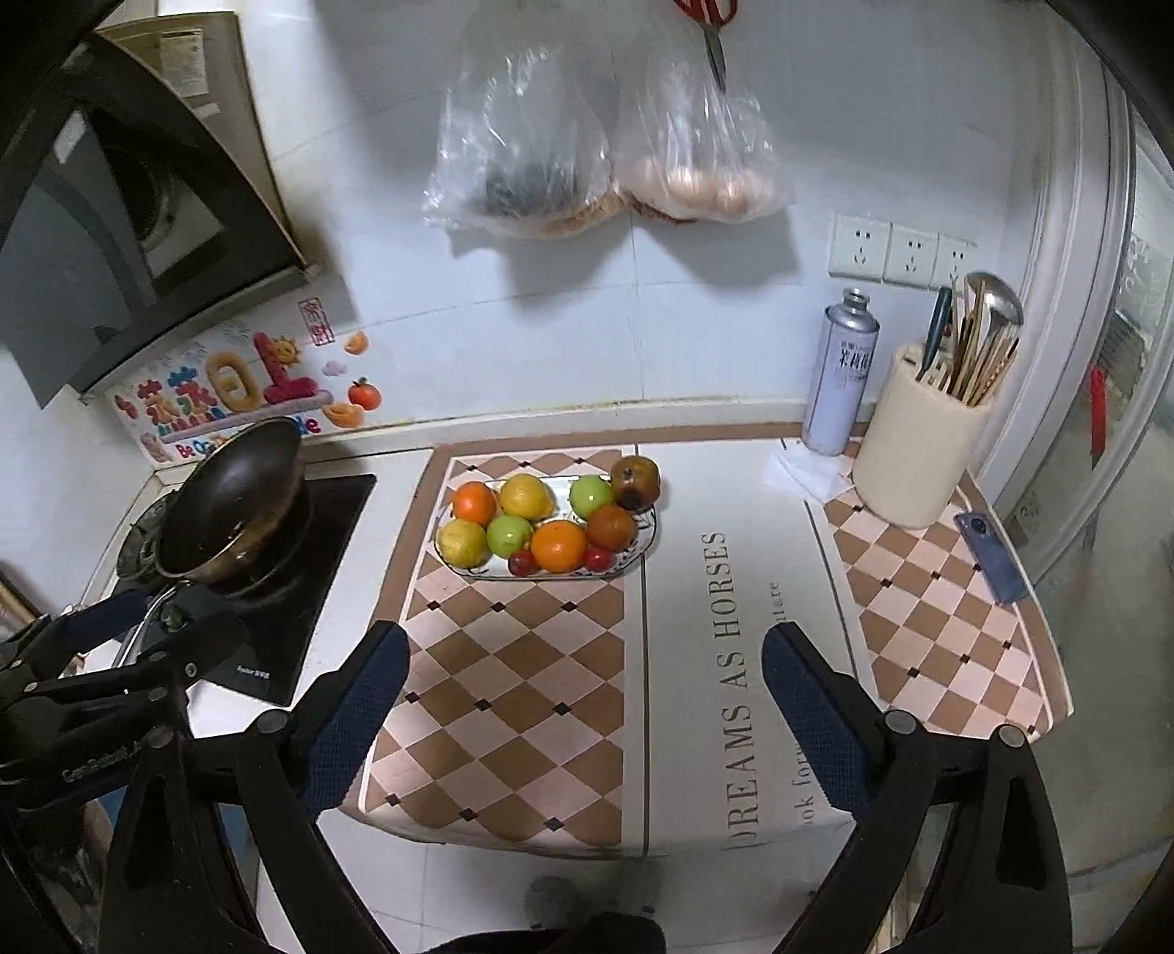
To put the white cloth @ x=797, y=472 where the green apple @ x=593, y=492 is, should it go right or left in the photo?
left
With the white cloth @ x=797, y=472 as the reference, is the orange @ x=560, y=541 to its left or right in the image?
left
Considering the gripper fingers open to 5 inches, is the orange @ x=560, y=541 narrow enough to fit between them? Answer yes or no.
yes
